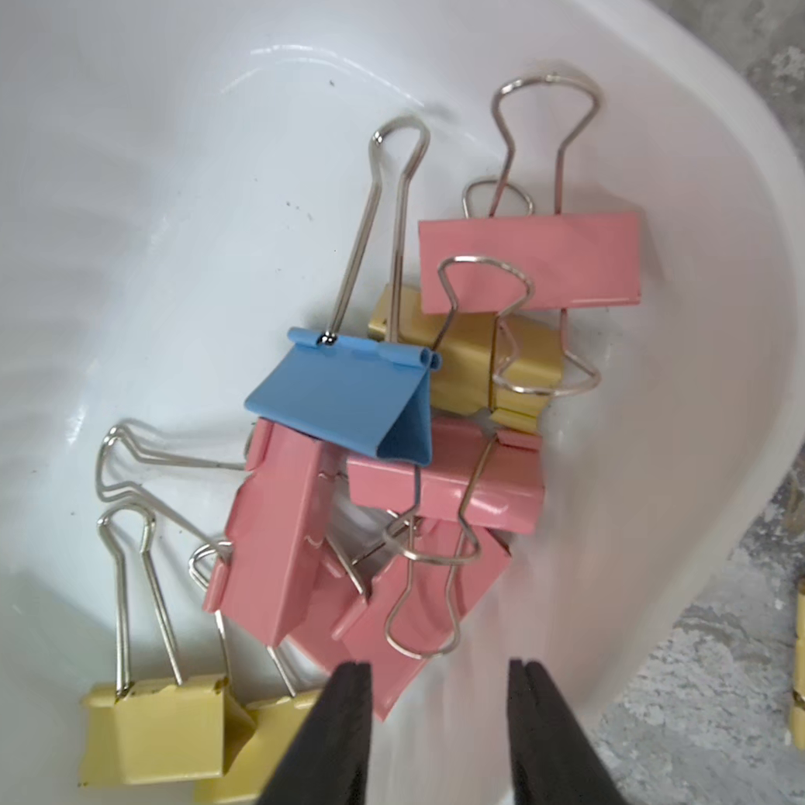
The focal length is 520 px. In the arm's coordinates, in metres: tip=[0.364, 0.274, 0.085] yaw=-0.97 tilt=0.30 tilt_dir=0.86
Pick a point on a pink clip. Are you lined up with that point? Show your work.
Pink clip: pixel (259, 590)
Going straight down, the gripper lands at: (461, 559)
Gap right in the image: about -0.053 m
Gap up in the image: about -0.007 m
Image right, in the arm's axes = (cos(yaw), sin(yaw)) = (cos(-0.97), sin(-0.97)) = (0.565, -0.825)
Image up, in the arm's axes = (-sin(yaw), cos(yaw)) = (0.825, 0.565)
Move = gap right * image right + gap up * image up = -0.053 * (0.565, -0.825) + (-0.007) * (0.825, 0.565) = (-0.036, 0.040) m
New position = tip + move = (0.364, 0.274) + (-0.036, 0.040) = (0.328, 0.314) m
Length of the move = sqrt((-0.036)^2 + 0.040^2) = 0.054 m
Lined up (within 0.02 m)? 0.054 >= 0.02, so no
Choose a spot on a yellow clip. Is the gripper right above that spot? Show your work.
Yellow clip: pixel (156, 723)
Going straight down, the gripper lands at: (461, 559)
Gap right in the image: about -0.093 m
Gap up in the image: about -0.055 m
Image right, in the arm's axes = (cos(yaw), sin(yaw)) = (cos(-0.97), sin(-0.97)) = (0.565, -0.825)
Image up, in the arm's axes = (-sin(yaw), cos(yaw)) = (0.825, 0.565)
Move = gap right * image right + gap up * image up = -0.093 * (0.565, -0.825) + (-0.055) * (0.825, 0.565) = (-0.098, 0.046) m
New position = tip + move = (0.364, 0.274) + (-0.098, 0.046) = (0.266, 0.320) m
Length of the move = sqrt((-0.098)^2 + 0.046^2) = 0.108 m
Lined up (within 0.02 m)? 0.108 >= 0.02, so no
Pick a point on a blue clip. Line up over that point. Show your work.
Blue clip: pixel (347, 390)
Going straight down, the gripper lands at: (461, 559)
Gap right in the image: about -0.028 m
Gap up in the image: about 0.044 m
Image right, in the arm's axes = (cos(yaw), sin(yaw)) = (cos(-0.97), sin(-0.97)) = (0.565, -0.825)
Image up, in the arm's axes = (-sin(yaw), cos(yaw)) = (0.825, 0.565)
Move = gap right * image right + gap up * image up = -0.028 * (0.565, -0.825) + 0.044 * (0.825, 0.565) = (0.020, 0.048) m
New position = tip + move = (0.364, 0.274) + (0.020, 0.048) = (0.384, 0.322) m
Length of the move = sqrt(0.020^2 + 0.048^2) = 0.052 m
Lined up before the move (within 0.02 m)? 0.052 >= 0.02, so no
